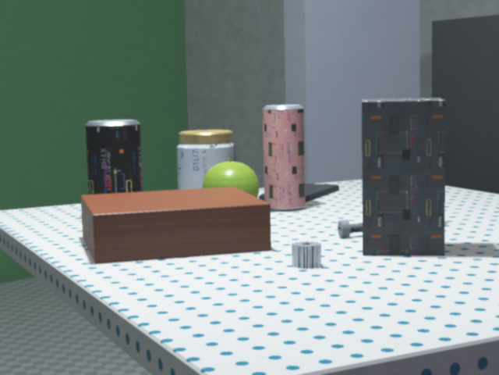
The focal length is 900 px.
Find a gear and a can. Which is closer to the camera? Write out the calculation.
Gear: at (306, 255), depth ≈ 81.0 cm
Can: at (114, 156), depth ≈ 107.1 cm
Compare the depths: 81.0 < 107.1
Closer: gear
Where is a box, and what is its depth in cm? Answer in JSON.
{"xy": [174, 224], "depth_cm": 86.7}
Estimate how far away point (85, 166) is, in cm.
446.6
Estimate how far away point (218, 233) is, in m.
0.88
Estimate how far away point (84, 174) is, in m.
4.47
